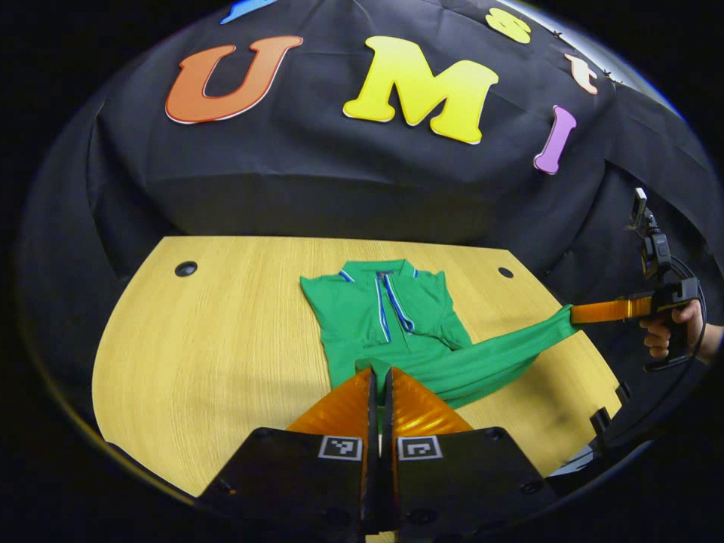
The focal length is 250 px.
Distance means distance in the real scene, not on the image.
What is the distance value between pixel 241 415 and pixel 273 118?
57.4cm

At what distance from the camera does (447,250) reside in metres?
0.649

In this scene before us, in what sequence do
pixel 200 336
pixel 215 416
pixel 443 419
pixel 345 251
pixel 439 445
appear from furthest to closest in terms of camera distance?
1. pixel 345 251
2. pixel 200 336
3. pixel 215 416
4. pixel 443 419
5. pixel 439 445

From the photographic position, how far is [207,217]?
483 millimetres

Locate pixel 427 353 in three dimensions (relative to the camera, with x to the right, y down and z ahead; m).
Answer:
(0.097, 0.139, 0.331)

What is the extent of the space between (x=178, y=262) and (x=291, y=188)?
317mm

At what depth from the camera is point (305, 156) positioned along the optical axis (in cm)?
44.9

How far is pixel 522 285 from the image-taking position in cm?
55.6

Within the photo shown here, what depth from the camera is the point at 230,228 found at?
1.710 feet

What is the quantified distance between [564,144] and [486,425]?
2.717ft

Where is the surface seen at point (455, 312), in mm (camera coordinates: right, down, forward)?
(179, 90, 430)

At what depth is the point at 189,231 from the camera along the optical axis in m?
0.494

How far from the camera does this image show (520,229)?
64.9 centimetres

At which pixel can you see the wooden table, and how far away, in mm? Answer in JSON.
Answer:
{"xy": [207, 354], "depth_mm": 270}

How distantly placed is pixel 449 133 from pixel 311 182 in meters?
0.344

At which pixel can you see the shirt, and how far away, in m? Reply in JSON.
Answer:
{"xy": [388, 317], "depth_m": 0.389}

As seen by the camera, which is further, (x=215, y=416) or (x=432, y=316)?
(x=432, y=316)

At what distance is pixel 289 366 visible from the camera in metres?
0.288

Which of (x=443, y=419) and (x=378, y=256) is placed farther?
(x=378, y=256)
